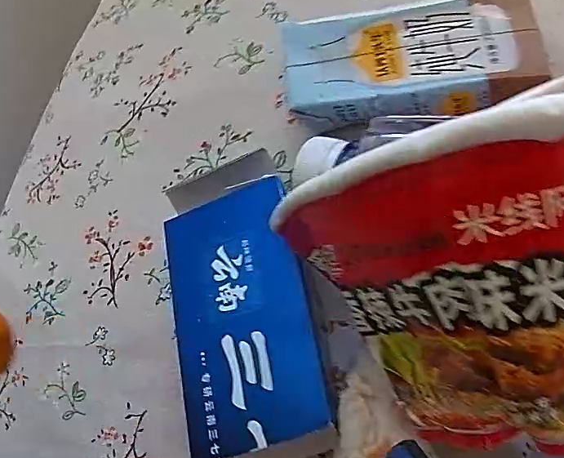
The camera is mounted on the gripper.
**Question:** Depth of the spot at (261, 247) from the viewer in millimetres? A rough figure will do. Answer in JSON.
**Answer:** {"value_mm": 192}

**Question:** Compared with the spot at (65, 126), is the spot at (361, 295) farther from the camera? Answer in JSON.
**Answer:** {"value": false}

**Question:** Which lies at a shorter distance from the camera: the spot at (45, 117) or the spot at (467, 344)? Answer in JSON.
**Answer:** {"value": "spot at (467, 344)"}

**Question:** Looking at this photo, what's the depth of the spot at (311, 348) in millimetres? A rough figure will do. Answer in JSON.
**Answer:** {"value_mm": 167}

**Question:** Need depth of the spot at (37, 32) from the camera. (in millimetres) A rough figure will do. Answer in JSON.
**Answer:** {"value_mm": 513}

